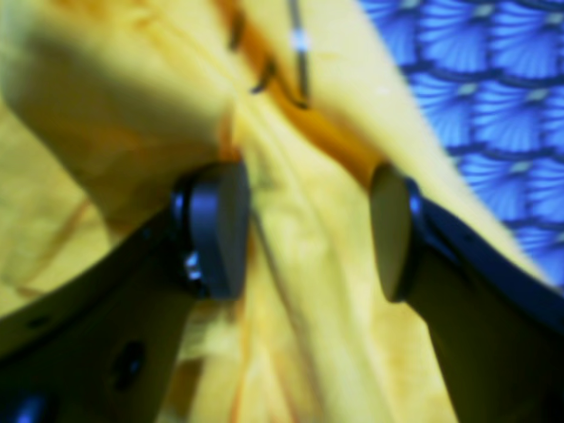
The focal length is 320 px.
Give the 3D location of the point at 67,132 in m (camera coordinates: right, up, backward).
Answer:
(-0.075, 0.028, -0.120)

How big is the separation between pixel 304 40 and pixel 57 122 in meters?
0.091

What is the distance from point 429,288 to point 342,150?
0.170ft

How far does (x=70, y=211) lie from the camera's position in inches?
4.94

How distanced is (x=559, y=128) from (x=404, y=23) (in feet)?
0.245

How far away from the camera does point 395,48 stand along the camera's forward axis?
11.9 centimetres

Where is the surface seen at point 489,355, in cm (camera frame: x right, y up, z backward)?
(4.2, -2.9, -6.1)

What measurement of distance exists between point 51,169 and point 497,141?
171 mm

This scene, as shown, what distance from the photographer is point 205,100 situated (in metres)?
0.112

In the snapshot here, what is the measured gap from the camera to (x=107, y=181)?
0.122 meters

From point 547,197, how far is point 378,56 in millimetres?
90

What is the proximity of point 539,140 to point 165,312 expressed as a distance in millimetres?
147

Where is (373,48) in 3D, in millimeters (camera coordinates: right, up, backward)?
(32, 57, -110)

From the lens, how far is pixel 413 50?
11.8 centimetres

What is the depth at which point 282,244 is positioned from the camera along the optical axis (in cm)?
10.7

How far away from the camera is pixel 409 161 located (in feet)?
0.364

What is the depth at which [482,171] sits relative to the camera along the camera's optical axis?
123 millimetres

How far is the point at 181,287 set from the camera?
0.298ft
